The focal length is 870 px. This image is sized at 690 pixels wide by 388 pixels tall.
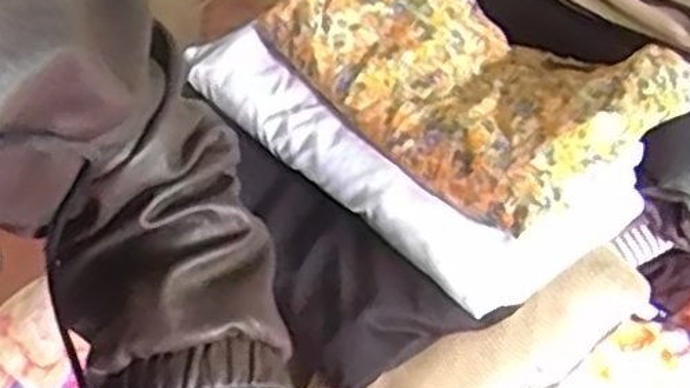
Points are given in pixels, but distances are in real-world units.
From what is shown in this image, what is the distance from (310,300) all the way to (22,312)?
0.817 ft

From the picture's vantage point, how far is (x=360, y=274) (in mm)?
494

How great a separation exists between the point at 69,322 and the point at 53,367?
0.203 m

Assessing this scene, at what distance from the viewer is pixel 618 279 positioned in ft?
1.788

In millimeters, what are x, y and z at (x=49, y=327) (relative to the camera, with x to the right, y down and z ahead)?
(-211, 95, 603)

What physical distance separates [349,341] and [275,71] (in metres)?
0.200

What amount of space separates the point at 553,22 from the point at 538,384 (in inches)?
9.84

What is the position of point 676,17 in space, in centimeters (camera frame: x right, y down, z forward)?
(20.1, -10.7, 54.5)

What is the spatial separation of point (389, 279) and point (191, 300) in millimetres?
156

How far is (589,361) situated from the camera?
2.025 feet

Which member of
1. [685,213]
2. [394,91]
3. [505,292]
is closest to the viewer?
[505,292]

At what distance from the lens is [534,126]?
0.494 metres

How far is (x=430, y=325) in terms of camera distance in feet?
1.590

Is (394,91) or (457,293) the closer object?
(457,293)

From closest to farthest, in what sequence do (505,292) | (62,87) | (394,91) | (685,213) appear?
1. (62,87)
2. (505,292)
3. (394,91)
4. (685,213)

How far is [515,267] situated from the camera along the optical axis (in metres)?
0.481

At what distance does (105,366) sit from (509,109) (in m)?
0.281

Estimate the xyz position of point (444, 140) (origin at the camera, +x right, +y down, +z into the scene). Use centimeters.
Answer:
(5.6, -3.0, 49.3)

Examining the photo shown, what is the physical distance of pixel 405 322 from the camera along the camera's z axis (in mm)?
479

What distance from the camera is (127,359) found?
35.7cm

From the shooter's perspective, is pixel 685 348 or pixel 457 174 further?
pixel 685 348

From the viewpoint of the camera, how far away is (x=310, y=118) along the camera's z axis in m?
0.549
